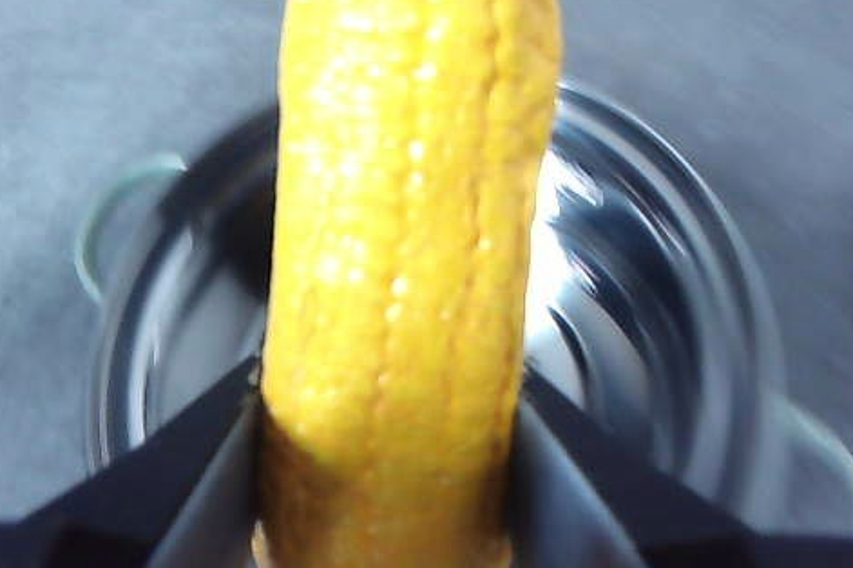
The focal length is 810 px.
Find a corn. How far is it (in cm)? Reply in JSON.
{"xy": [415, 187], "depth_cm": 9.6}
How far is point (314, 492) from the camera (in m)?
0.103
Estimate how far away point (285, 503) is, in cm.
10.6
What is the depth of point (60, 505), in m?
0.083
